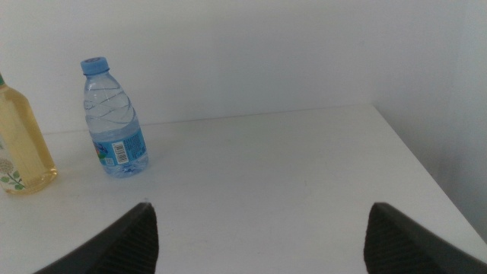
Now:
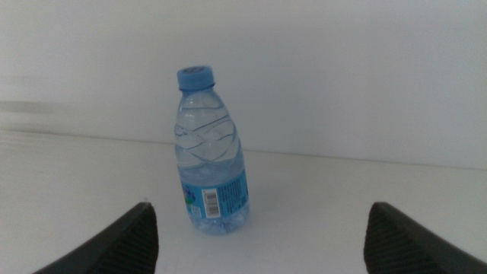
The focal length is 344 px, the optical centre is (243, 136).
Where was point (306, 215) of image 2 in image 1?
[188, 154]
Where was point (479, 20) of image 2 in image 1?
[272, 16]
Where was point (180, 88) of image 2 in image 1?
[84, 73]
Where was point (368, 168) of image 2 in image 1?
[226, 121]
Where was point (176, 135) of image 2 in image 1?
[86, 109]
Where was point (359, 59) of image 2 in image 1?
[207, 46]
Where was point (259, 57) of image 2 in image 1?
[135, 50]
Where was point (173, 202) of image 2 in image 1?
[86, 166]
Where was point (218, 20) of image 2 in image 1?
[97, 23]
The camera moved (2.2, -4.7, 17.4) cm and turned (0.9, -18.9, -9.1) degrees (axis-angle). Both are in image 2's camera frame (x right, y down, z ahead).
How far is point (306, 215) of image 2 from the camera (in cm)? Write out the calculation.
Match in image 1: (188, 154)
Lens distortion: small
Corrected for the turn = (188, 154) rotated by (-0.9, 18.9, 9.1) degrees = (299, 160)
Shift in y = 160 - 215 = -55 px
Pixels from centre = 160 - 136 = 24 px
Depth = (focal length · move down - pixels from centre · move ahead) / shift = (344 · (-4.7) - 24 · 17.4) / (-55) = (-1616.8 - 417.6) / (-55) = -2034.4 / (-55) = 37.0 cm
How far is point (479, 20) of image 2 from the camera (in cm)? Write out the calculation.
Match in image 1: (272, 16)
Lens distortion: small
Corrected for the turn = (272, 16) rotated by (-0.9, 18.9, 9.1) degrees = (414, 27)
Shift in x = 414 - 479 = -65 px
Pixels from centre = 414 - 243 = 171 px
Depth = (focal length · move right - pixels from centre · move ahead) / shift = (344 · 2.2 - 171 · 17.4) / (-65) = (756.8 - 2975.4) / (-65) = -2218.6 / (-65) = 34.1 cm
